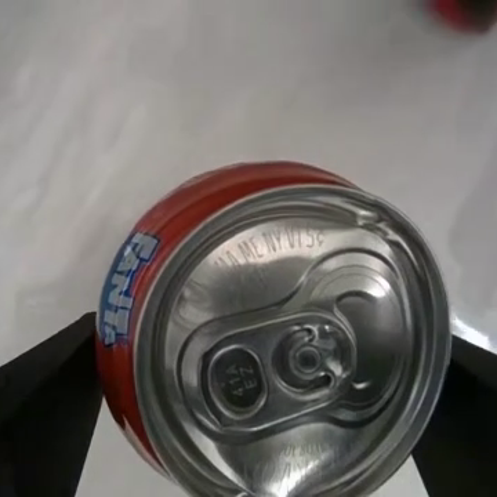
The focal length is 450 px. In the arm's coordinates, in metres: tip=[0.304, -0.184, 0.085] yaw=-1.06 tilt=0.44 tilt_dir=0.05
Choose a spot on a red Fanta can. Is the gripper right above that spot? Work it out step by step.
Red Fanta can: at (280, 332)
Spot straight below the gripper: (235, 330)
Offset right in the image ≈ -0.004 m
Offset up in the image ≈ 0.005 m
Image right, in the arm's axes = (cos(yaw), sin(yaw)) = (cos(-1.06), sin(-1.06)) = (0.489, -0.872)
Image up, in the arm's axes = (-sin(yaw), cos(yaw)) = (0.872, 0.489)
Move = offset right × image right + offset up × image up = -0.004 × (0.489, -0.872) + 0.005 × (0.872, 0.489) = (0.002, 0.006) m
Goal = tip + move = (0.304, -0.184) + (0.002, 0.006) = (0.306, -0.178) m
Distance to move = √(0.002² + 0.006²) = 0.006 m
Lined up (within 0.02 m)? 0.006 < 0.02, so yes
